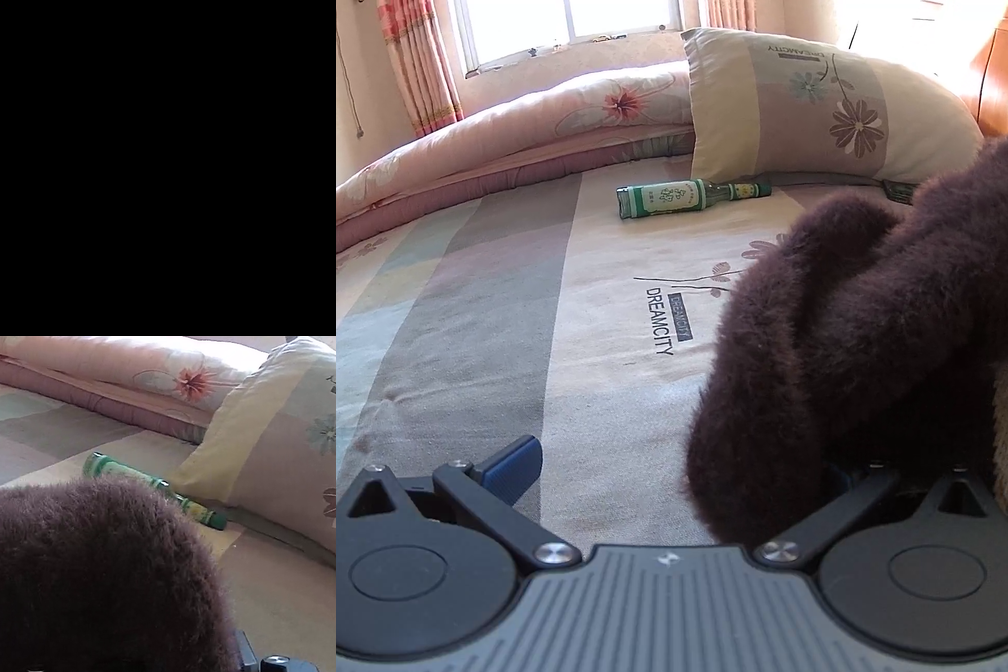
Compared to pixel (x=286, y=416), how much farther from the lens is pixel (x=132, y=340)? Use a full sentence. From the camera, pixel (x=132, y=340) is more distant than pixel (x=286, y=416) by 34.7 centimeters.
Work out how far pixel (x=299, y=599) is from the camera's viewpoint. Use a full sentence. Pixel (x=299, y=599) appears at a camera distance of 47.6 centimeters.
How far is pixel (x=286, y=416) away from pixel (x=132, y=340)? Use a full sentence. The distance separating pixel (x=286, y=416) and pixel (x=132, y=340) is roughly 49.9 centimeters.
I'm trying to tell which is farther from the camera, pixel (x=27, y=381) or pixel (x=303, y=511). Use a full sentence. Given pixel (x=27, y=381) and pixel (x=303, y=511), the farther one from the lens is pixel (x=27, y=381).
